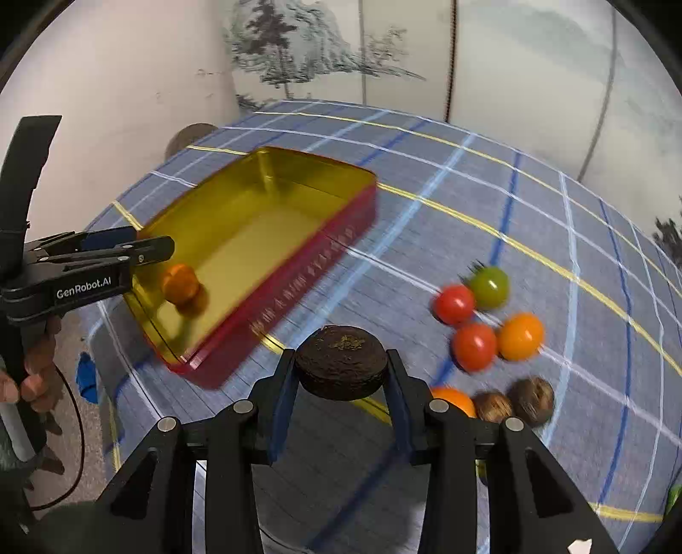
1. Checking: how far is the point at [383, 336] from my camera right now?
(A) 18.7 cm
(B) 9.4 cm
A
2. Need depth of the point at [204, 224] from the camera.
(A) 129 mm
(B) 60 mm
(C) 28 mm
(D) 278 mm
D
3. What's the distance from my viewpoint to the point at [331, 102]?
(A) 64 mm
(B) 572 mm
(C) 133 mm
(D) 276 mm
B
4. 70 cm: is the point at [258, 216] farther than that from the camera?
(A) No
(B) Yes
A
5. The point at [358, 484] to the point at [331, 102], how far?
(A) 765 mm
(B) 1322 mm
A
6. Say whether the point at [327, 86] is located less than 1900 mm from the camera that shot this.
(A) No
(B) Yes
B
